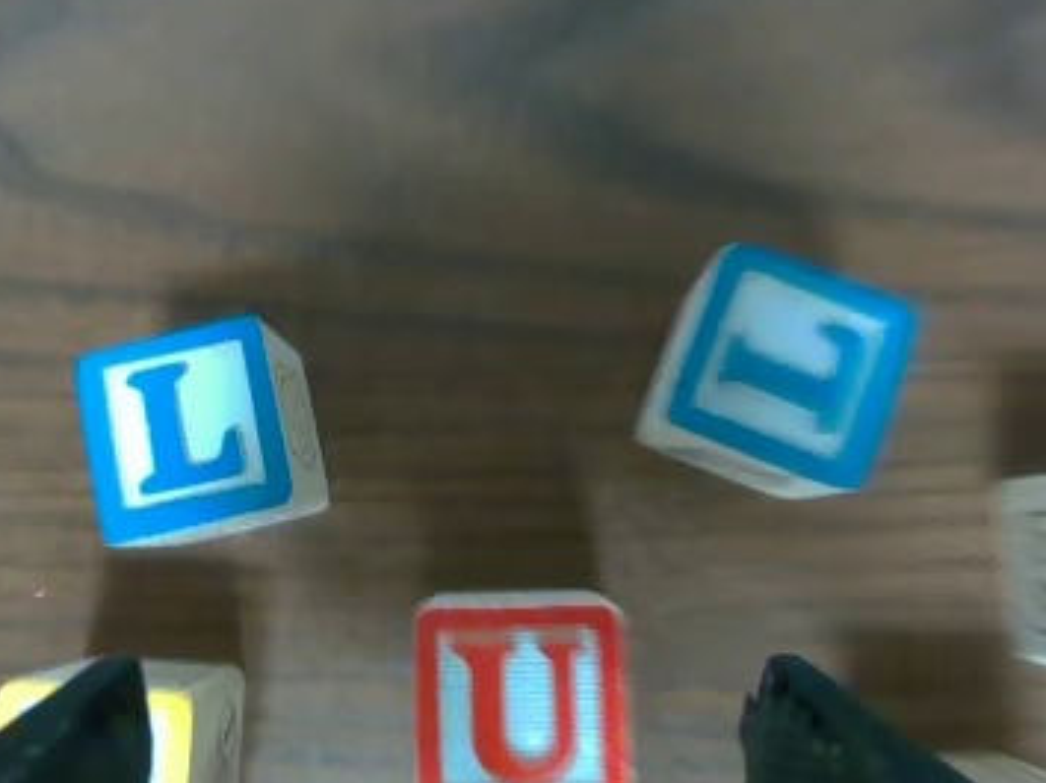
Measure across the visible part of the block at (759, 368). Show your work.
True span ~ 3.3 cm
Opposite edges: (671, 336), (890, 416)
Span in the image = sqrt((890 - 671)**2 + (416 - 336)**2) = 233 px
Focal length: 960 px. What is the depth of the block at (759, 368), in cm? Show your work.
Depth = focal length * true span / span in the image = 960 * 3.3 / 233 = 13.6 cm
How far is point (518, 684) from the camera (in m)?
0.136
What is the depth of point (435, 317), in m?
0.177
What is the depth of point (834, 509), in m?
0.166
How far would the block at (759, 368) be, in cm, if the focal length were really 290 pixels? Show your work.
Depth = focal length * true span / span in the image = 290 * 3.3 / 233 = 4.1 cm
